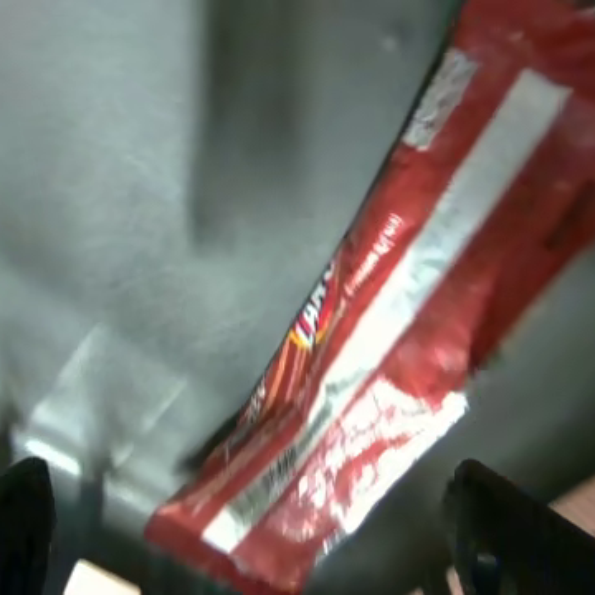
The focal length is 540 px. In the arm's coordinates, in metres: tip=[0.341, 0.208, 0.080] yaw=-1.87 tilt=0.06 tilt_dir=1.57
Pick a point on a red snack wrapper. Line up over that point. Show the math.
Red snack wrapper: pixel (564, 101)
Going straight down, the gripper lands at: (256, 322)
Error right in the picture ≈ 0.061 m
Error up in the picture ≈ 0.061 m
Picture right, in the arm's axes = (cos(yaw), sin(yaw)) = (cos(-1.87), sin(-1.87)) = (-0.295, -0.956)
Picture up, in the arm's axes = (-sin(yaw), cos(yaw)) = (0.956, -0.295)
Move = error right × picture right + error up × picture up = 0.061 × (-0.295, -0.956) + 0.061 × (0.956, -0.295) = (0.040, -0.076) m
New position = tip + move = (0.341, 0.208) + (0.040, -0.076) = (0.381, 0.132) m
Length of the move = √(0.040² + (-0.076)²) = 0.086 m
Lined up before moving (within 0.02 m)? 0.086 ≥ 0.02, so no
